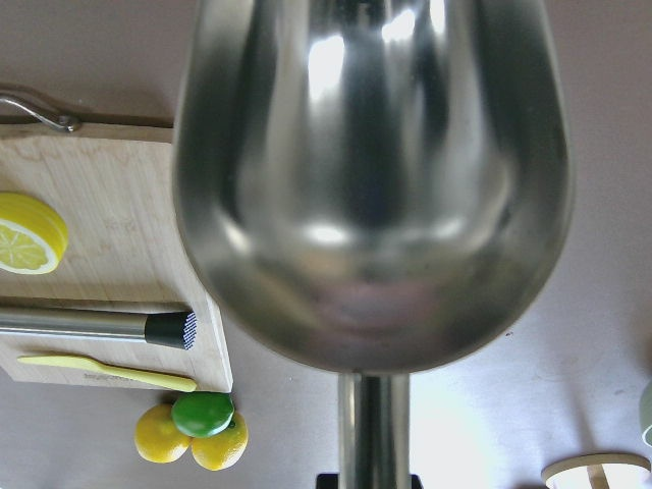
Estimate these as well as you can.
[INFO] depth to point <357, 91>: 9.7 centimeters
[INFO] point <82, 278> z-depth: 37.5 centimeters
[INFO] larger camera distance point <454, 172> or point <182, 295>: point <182, 295>
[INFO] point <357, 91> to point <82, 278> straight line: 34.8 centimeters
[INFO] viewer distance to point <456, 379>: 51.1 centimeters
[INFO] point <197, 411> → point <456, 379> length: 28.4 centimeters
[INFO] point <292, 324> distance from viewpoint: 8.9 centimeters
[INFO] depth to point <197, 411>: 51.2 centimeters
